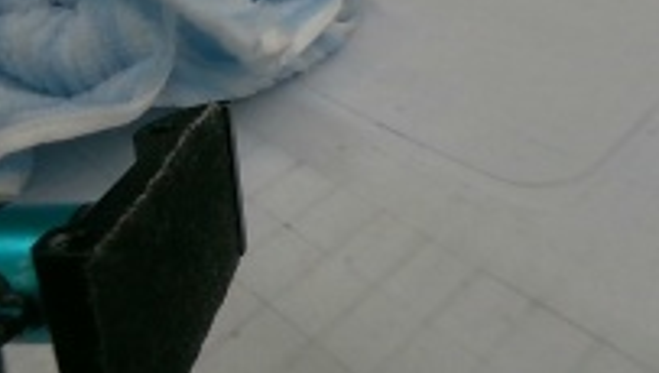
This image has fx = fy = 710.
The distance from the camera to the surface at (384, 95) is 274 mm.
In the comparison between the surface at (92, 270) and the surface at (287, 303), the closer to the camera is the surface at (92, 270).
Of the surface at (95, 215) and the surface at (485, 60), the camera is closer to the surface at (95, 215).
The estimated depth of the surface at (199, 118) from the camera is 94 mm.
The surface at (95, 215) and the surface at (92, 270) are 9 mm apart.
In the real scene, the surface at (384, 95) and the surface at (485, 60) are separated by 47 mm, point to point.
